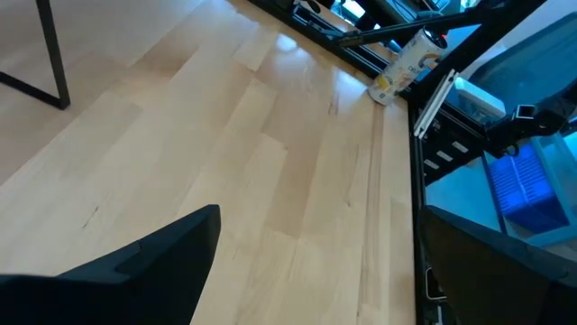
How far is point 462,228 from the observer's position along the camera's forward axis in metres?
0.083

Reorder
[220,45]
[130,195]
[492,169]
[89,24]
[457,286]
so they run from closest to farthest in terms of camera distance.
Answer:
[457,286] < [130,195] < [89,24] < [220,45] < [492,169]

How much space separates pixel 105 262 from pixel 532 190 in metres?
2.690

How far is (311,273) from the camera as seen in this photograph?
0.343m

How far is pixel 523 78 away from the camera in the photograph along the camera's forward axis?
7.308ft

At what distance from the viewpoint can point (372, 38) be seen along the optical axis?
58.6 centimetres

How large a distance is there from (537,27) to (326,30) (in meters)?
1.431

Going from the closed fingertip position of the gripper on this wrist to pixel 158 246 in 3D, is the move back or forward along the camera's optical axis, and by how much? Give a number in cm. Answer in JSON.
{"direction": "back", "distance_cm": 3.8}

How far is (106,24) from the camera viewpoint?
0.392 m

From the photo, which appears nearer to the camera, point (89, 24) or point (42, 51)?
point (42, 51)

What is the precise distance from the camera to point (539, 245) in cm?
194.1

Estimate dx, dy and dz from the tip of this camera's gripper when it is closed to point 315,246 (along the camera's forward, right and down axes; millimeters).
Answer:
(253, 20, 82)

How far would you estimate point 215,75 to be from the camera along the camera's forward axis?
436 millimetres

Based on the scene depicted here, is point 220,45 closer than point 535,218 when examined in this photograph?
Yes

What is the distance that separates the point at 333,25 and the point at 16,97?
23.69 inches

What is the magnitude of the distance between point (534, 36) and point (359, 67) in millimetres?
1368

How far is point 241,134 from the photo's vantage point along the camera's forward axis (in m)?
0.401

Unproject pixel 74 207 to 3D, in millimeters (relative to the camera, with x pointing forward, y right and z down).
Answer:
(268, -201, 39)

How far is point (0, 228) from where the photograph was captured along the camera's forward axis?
0.237 m

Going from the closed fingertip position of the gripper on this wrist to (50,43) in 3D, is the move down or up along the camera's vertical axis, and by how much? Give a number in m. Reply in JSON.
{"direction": "up", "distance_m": 0.122}

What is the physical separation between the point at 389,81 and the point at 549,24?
4.622 feet

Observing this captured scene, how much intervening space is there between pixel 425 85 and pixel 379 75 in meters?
0.125

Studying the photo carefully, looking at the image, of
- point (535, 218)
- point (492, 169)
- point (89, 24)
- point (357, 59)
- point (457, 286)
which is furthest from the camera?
point (492, 169)

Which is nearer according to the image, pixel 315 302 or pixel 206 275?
pixel 206 275

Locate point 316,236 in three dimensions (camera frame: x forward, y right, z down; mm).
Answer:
(371, 33, 91)

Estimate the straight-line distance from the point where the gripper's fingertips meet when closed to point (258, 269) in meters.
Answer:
0.231

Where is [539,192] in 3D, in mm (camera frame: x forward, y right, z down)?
(2021, 1741, 190)
